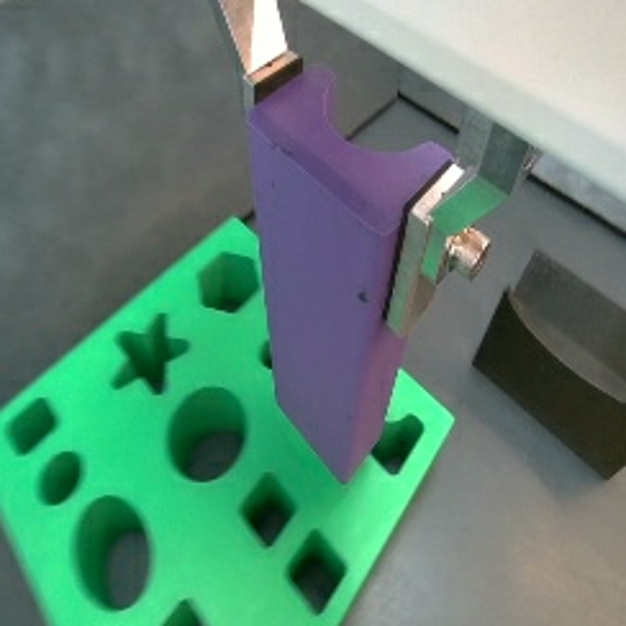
So how far away from us is pixel x=80, y=393 in this picture? Use millimetres.
Close to 270 mm.
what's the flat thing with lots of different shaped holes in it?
a green shape-sorting board
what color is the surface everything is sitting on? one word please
gray
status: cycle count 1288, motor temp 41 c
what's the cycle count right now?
the cycle count is 1288.
Estimate depth: pixel x=614, y=211. Use millimetres.
Depth: 436 mm.
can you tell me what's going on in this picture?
a gripper is holding a tall purple block with a curved notch above a green board full of shaped holes, with a dark curved block off to the side.
what depth is pixel x=85, y=491 at
Use millimetres.
The camera is 238 mm from pixel x=85, y=491.
Which is nearer in depth, pixel x=552, y=137 or the green board seen at x=57, y=596?
The closer one is pixel x=552, y=137.
